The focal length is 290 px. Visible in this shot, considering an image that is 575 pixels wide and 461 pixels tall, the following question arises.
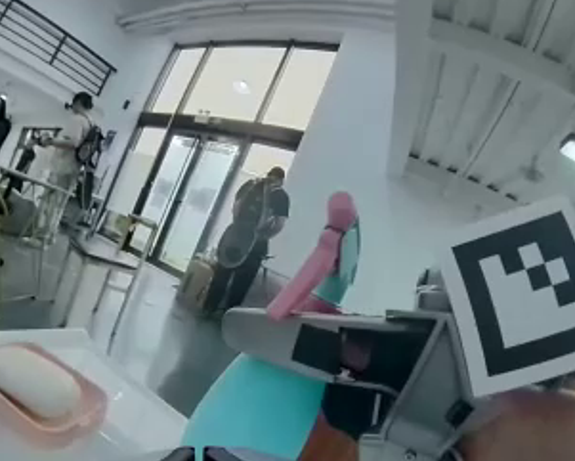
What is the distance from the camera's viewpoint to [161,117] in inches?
190.82

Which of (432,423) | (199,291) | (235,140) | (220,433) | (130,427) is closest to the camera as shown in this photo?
(432,423)

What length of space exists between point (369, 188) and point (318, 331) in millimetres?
3530

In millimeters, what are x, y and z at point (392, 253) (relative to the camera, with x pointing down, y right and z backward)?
(221, 1153, -3282)

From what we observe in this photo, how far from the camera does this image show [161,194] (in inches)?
175.60

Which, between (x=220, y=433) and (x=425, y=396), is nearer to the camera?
(x=425, y=396)

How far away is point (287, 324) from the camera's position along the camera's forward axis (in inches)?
5.58

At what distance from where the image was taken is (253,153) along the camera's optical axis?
429.0cm

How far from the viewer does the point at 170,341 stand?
1755mm

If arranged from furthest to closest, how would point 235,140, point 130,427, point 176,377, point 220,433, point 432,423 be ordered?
point 235,140
point 176,377
point 130,427
point 220,433
point 432,423

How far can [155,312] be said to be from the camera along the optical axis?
2134mm

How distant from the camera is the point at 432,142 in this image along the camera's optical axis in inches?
124.08

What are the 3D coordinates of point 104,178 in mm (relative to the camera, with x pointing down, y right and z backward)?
(-1095, -3193, -4617)

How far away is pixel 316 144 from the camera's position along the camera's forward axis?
3.738m

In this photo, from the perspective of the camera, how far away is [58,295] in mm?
1382

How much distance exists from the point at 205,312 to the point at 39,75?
4.864m

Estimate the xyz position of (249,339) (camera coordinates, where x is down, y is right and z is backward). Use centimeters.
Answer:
(5.9, -1.9, -15.1)

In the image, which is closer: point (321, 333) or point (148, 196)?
point (321, 333)

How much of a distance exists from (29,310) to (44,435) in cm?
144.9

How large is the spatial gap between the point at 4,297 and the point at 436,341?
1730 mm

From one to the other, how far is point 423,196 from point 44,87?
5.802 metres

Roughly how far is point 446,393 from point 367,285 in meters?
3.256

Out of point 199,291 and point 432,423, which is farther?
point 199,291
